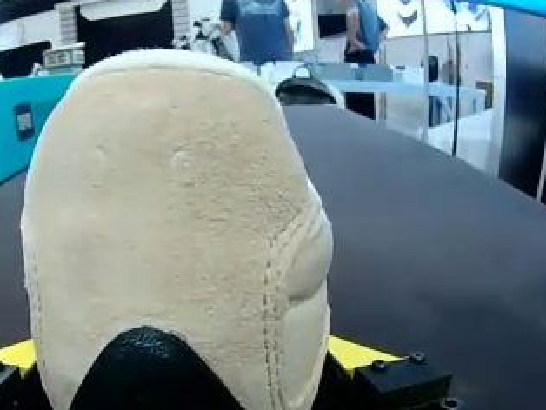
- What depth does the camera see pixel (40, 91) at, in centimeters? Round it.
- It's about 50 cm away.
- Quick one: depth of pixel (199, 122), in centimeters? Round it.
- Around 7 cm.
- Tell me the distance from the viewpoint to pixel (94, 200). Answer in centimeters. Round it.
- 6 cm from the camera.
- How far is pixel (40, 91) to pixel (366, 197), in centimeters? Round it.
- My estimate is 52 cm.
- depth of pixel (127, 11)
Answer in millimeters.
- The camera is 5234 mm from pixel (127, 11).
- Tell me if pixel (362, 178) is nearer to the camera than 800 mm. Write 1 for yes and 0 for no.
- 1
